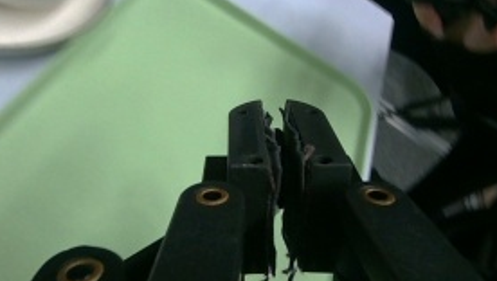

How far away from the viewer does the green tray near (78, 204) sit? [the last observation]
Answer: 0.247 m.
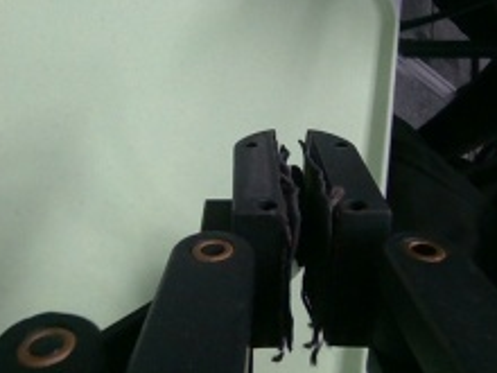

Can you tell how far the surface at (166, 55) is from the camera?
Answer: 0.235 m.
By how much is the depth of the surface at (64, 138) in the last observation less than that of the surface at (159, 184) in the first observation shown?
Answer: 0.084 m.
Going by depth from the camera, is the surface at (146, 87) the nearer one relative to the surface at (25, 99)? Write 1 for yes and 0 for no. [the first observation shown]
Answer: 0
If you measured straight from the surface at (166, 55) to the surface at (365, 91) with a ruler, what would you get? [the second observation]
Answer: 0.135 m.
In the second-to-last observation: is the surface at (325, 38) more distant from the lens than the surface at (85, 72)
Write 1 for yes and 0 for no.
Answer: 1
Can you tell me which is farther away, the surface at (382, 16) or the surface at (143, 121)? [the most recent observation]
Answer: The surface at (382, 16).
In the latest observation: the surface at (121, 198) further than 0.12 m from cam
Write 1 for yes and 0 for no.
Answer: 1
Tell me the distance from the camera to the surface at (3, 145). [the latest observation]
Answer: 0.181 m.
